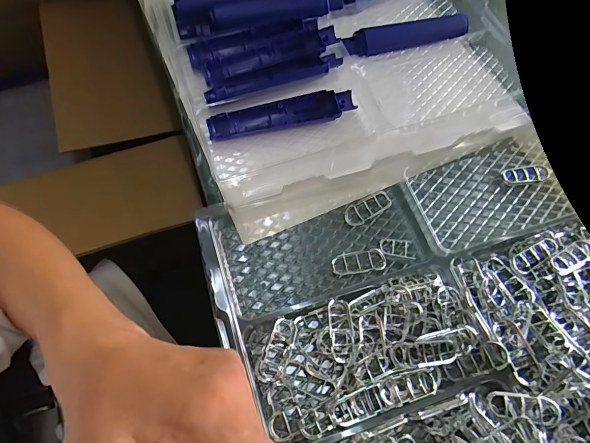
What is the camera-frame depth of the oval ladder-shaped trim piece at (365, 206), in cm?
38.5
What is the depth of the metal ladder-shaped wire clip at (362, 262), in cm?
35.9
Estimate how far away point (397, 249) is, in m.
0.365
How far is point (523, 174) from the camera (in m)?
0.409
